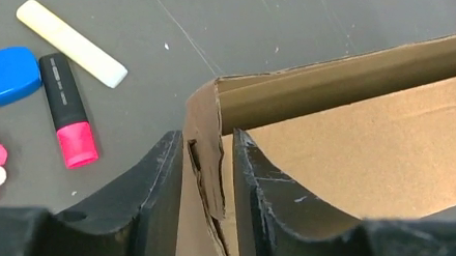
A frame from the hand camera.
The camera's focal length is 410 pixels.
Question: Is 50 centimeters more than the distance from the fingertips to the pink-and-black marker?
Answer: yes

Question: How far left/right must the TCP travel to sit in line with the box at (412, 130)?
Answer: 10.1 centimeters right

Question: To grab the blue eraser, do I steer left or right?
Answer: left

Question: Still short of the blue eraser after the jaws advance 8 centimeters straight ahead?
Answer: yes

